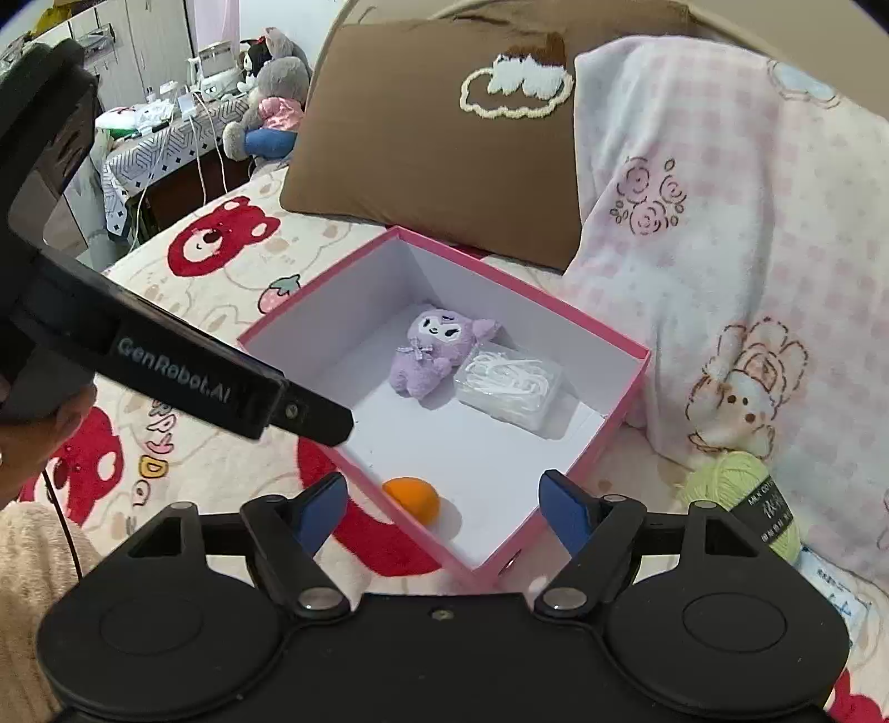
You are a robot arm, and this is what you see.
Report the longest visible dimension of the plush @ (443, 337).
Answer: 10.0 cm
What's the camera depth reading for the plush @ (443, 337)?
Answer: 40.5 cm
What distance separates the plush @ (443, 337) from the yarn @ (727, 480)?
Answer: 28.7 cm
